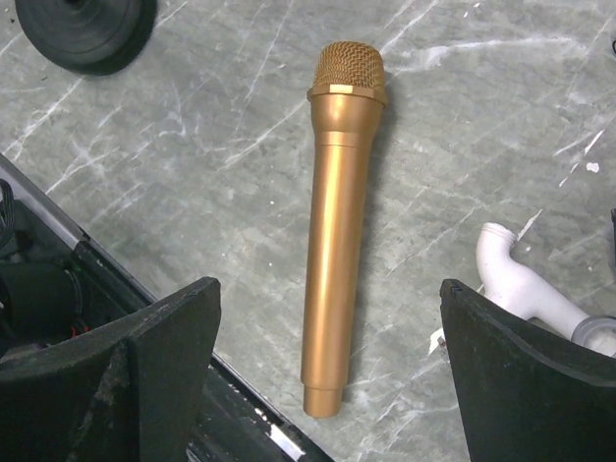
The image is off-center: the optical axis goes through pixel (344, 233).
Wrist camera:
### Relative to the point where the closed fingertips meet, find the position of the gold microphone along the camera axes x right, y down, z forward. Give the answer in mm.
(7, -99, 98)

